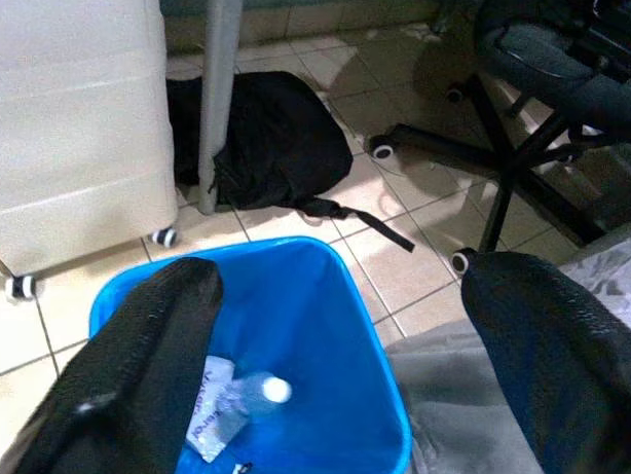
**Question:** Pick the nearer of the spot at (327, 275) and the spot at (401, 420).
**Answer:** It's the spot at (401, 420).

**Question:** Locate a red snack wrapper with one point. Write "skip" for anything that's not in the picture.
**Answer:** skip

**Question:** For this image, determine the depth of the spot at (97, 305).
**Answer:** Approximately 362mm.

